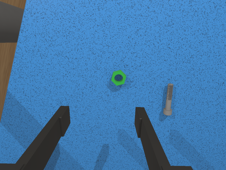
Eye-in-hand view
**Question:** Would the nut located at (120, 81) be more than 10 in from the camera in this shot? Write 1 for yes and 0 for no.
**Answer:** 0

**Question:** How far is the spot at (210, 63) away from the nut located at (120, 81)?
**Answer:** 5.2 in

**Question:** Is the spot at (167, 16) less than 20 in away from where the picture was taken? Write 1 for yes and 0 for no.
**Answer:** 1

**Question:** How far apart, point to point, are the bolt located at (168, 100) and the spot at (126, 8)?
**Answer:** 5.6 in

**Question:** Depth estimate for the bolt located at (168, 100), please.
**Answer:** 8.4 in

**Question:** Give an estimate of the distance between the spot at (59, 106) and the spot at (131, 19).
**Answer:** 6.7 in

